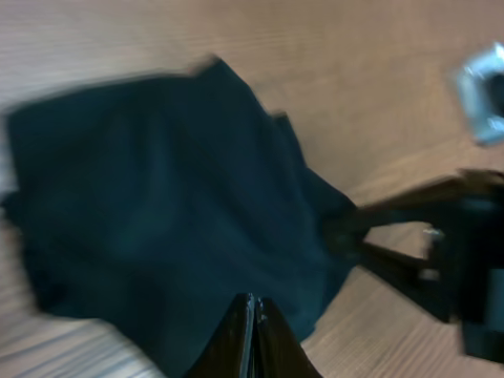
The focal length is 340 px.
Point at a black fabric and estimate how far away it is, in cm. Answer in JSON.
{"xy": [167, 206], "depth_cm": 23.6}
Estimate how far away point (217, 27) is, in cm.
28.3
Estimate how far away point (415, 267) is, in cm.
19.0
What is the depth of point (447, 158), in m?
0.431
